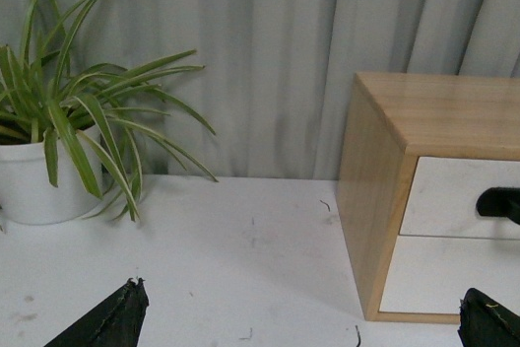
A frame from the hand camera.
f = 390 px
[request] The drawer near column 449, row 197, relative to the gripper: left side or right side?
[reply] right
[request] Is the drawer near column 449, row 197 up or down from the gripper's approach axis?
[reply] down
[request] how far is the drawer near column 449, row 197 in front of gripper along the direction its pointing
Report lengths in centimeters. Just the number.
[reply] 22.2
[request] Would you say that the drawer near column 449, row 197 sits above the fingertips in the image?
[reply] yes
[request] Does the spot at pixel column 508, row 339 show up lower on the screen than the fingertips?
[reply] yes
